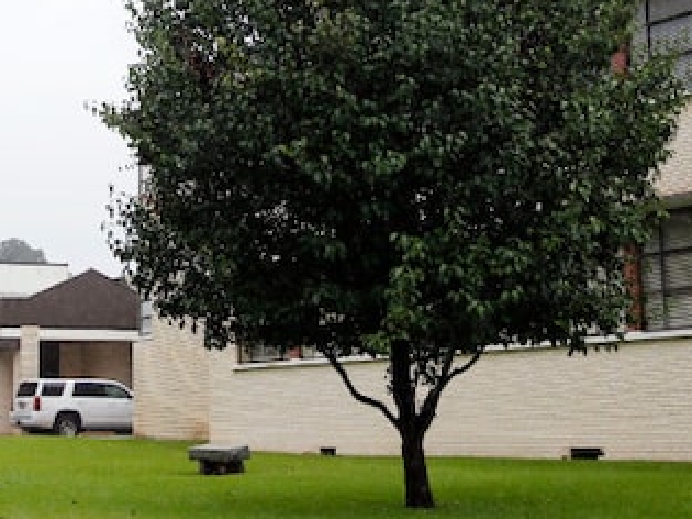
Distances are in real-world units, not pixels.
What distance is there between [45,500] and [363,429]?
14.8 metres

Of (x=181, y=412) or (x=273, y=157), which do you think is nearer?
(x=273, y=157)

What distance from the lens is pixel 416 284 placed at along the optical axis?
48.9ft

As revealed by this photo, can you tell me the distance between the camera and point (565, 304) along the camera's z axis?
15.9 metres

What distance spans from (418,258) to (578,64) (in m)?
3.18

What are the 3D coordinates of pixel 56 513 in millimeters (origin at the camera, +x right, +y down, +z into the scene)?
(-2986, 2607, 16384)

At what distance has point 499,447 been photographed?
28.4 meters

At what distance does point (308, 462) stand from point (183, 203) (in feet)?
43.7

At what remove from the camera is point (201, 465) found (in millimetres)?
25688

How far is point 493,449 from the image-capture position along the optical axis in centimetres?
2861

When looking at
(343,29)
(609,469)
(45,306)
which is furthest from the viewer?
(45,306)

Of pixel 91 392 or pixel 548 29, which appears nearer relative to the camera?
pixel 548 29

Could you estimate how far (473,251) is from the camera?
580 inches

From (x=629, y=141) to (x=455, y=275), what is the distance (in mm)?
2771

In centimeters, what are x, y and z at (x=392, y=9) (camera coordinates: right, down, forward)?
(44, -238, 1497)

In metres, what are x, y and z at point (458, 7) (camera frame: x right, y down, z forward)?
(1.07, -2.40, 14.97)

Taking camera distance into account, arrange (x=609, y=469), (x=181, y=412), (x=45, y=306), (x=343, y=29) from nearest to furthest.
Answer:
(x=343, y=29) → (x=609, y=469) → (x=181, y=412) → (x=45, y=306)

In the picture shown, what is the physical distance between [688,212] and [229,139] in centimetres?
1248

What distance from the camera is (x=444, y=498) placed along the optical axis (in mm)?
18489

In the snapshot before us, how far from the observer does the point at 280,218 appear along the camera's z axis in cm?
1603

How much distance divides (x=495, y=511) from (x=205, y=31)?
227 inches

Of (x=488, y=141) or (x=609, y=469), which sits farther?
(x=609, y=469)

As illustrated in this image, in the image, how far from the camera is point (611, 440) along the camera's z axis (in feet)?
86.6
